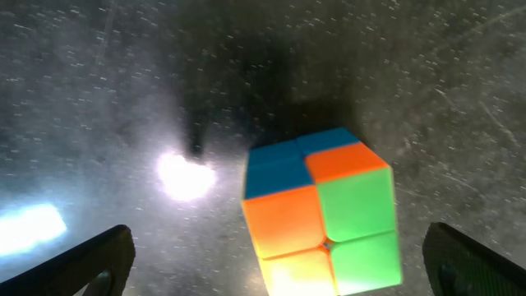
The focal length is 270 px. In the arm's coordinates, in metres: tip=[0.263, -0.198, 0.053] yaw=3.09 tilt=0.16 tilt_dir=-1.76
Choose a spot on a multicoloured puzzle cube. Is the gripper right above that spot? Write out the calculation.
Multicoloured puzzle cube: pixel (320, 215)
Going straight down, the gripper lands at: (262, 246)
Offset right in the picture ≈ 0.018 m
Offset up in the picture ≈ 0.014 m
Picture right, in the arm's axes = (cos(yaw), sin(yaw)) = (cos(3.09), sin(3.09)) = (-0.999, 0.052)
Picture up, in the arm's axes = (-sin(yaw), cos(yaw)) = (-0.052, -0.999)
Move = offset right × picture right + offset up × picture up = 0.018 × (-0.999, 0.052) + 0.014 × (-0.052, -0.999) = (-0.019, -0.013) m
New position = tip + move = (0.263, -0.198) + (-0.019, -0.013) = (0.244, -0.211) m
Length of the move = √((-0.019)² + (-0.013)²) = 0.023 m
Lined up (within 0.02 m)? 0.023 ≥ 0.02, so no
